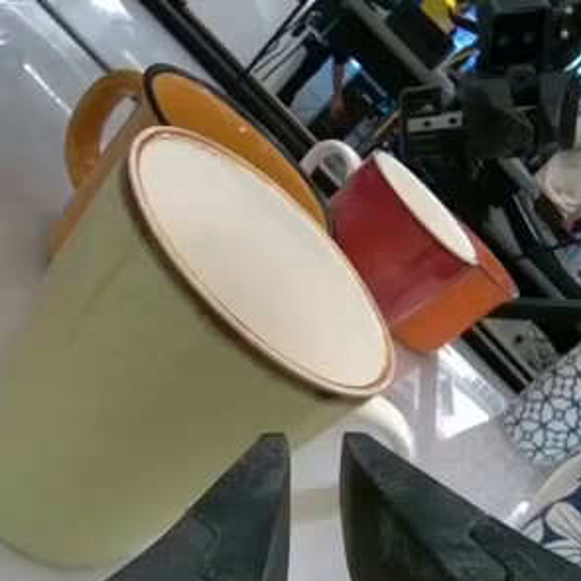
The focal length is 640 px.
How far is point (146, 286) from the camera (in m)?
0.145
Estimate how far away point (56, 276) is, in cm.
17.0
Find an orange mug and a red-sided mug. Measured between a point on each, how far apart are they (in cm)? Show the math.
Orange mug: pixel (180, 101), depth: about 30.6 cm
Red-sided mug: pixel (402, 239), depth: about 36.1 cm
Offset in the image plane: about 13.2 cm
Depth offset = 36.1 - 30.6 = 5.5 cm
Total distance = sqrt(offset in the image plane^2 + depth offset^2) = sqrt(13.2^2 + 5.5^2) = 14.3 cm
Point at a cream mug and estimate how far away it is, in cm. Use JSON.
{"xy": [201, 341], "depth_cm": 14.3}
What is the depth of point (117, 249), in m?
0.149
